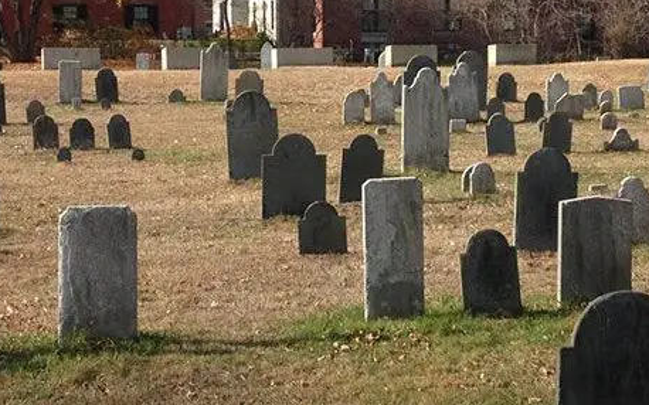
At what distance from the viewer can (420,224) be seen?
384 inches

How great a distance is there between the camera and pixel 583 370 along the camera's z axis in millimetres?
6204

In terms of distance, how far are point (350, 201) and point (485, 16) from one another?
3965 cm

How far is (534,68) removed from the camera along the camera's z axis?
41.9m

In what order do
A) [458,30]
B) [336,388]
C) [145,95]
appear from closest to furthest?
1. [336,388]
2. [145,95]
3. [458,30]

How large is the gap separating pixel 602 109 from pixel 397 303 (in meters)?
19.1

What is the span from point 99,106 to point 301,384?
23.7m

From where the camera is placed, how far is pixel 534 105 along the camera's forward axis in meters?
27.1

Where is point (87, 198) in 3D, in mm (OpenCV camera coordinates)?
(-2996, -45, 16894)

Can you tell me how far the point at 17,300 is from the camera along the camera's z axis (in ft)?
35.6

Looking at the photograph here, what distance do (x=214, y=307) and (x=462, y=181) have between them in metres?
7.22

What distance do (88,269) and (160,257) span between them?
4017 millimetres

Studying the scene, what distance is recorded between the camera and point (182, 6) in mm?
58063

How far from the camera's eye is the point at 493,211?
49.5 ft

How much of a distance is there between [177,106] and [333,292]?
68.9ft

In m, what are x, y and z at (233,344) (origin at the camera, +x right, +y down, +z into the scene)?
(-0.62, 0.97, 9.11)

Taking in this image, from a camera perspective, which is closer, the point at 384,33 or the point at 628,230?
the point at 628,230

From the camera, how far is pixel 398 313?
975 centimetres

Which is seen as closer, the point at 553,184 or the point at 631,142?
the point at 553,184

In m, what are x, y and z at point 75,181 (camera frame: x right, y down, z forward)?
(-3.42, -0.28, 18.43)

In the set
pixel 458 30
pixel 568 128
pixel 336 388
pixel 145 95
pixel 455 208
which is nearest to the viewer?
pixel 336 388

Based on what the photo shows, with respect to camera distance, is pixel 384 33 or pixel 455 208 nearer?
pixel 455 208

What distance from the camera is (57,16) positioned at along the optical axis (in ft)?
184
